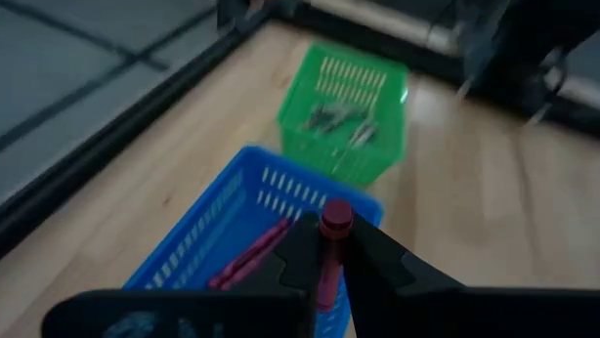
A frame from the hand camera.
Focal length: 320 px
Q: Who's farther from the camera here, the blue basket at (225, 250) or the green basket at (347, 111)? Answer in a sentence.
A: Between the blue basket at (225, 250) and the green basket at (347, 111), the object deeper in the scene is the green basket.
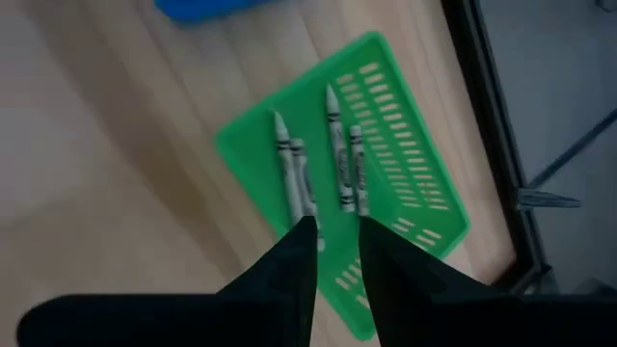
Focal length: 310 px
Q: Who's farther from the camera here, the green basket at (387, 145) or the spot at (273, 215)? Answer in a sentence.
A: Between the green basket at (387, 145) and the spot at (273, 215), the object deeper in the scene is the green basket at (387, 145).
